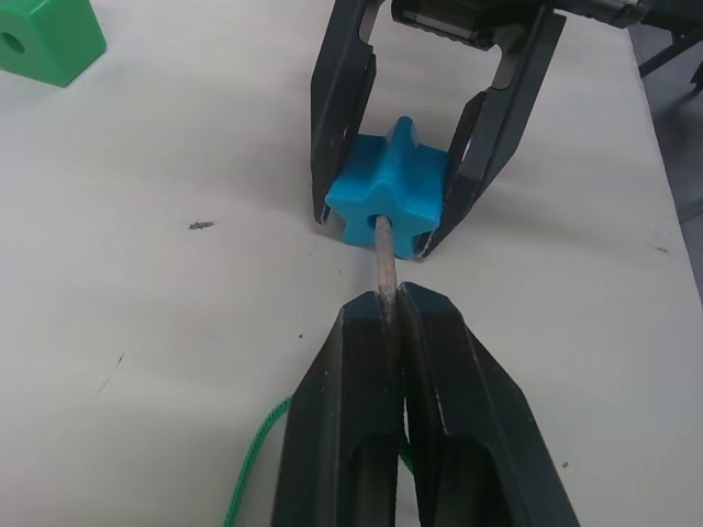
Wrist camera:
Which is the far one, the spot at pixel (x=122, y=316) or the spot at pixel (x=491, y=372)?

The spot at pixel (x=122, y=316).

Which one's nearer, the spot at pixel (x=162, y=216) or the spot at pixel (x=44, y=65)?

The spot at pixel (x=162, y=216).

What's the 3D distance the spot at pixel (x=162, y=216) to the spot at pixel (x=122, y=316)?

Around 34mm.

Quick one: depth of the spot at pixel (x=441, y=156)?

Around 132mm.

